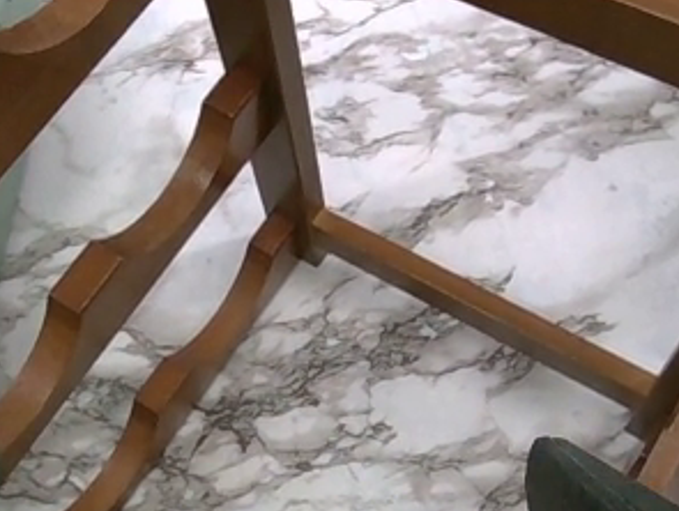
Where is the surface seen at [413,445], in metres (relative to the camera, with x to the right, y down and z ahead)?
(0.036, 0.093, 0.434)

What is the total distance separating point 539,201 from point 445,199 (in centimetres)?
5.0

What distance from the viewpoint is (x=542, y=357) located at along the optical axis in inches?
16.55

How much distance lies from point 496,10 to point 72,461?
30.7 cm

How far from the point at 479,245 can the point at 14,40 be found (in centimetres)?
29.8

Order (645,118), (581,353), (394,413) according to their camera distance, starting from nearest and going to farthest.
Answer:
(581,353) → (394,413) → (645,118)

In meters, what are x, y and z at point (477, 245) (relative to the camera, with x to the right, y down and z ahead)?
(0.073, -0.005, 0.486)

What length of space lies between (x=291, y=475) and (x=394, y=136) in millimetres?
204

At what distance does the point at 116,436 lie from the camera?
448mm

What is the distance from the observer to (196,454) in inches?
17.33

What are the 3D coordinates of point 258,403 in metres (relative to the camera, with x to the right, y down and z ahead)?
(-0.041, 0.075, 0.451)

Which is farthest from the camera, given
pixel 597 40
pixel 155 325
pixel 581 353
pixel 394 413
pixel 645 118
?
pixel 645 118

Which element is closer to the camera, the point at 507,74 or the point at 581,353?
the point at 581,353

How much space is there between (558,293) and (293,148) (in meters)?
0.164

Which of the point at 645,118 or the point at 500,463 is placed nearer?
the point at 500,463

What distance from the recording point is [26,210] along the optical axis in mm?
521

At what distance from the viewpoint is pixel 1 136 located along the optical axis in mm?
244

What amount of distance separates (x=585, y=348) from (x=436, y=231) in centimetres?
11.7

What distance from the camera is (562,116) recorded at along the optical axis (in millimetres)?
523

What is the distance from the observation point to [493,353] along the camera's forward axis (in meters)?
0.455

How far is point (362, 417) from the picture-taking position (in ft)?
1.453

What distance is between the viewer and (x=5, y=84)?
9.36 inches

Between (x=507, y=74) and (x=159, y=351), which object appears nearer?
(x=159, y=351)
